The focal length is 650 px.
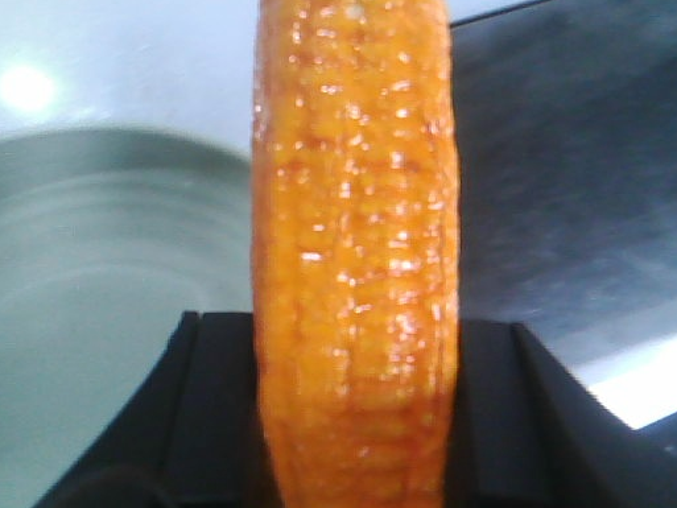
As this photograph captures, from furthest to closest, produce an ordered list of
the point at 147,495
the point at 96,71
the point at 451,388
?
the point at 96,71, the point at 451,388, the point at 147,495

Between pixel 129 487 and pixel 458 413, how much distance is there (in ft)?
0.15

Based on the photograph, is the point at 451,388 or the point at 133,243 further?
the point at 133,243

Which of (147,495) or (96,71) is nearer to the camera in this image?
(147,495)

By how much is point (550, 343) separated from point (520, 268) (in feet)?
0.08

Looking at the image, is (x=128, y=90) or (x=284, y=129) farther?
(x=128, y=90)

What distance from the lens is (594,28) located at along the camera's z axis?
210 millimetres

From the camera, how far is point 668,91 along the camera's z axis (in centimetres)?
21.0

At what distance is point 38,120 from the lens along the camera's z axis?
0.22 metres

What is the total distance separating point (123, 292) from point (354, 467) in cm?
13.5

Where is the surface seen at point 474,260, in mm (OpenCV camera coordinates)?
(41, 2, 193)

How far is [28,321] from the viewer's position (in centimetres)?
20.1

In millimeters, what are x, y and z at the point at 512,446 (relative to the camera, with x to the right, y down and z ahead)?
(23, 25, 87)

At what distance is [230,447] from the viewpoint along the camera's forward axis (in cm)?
8.5

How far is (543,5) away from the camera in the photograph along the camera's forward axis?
0.21 meters

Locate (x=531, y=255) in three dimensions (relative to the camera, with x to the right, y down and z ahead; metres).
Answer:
(0.058, 0.000, 0.195)

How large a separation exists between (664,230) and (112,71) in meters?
0.19

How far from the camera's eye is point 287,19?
93mm

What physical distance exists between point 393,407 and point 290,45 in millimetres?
53

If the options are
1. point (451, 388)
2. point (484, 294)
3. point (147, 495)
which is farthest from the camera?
point (484, 294)

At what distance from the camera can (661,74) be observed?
8.29 inches

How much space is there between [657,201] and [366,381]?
154 millimetres

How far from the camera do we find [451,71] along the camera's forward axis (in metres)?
0.20
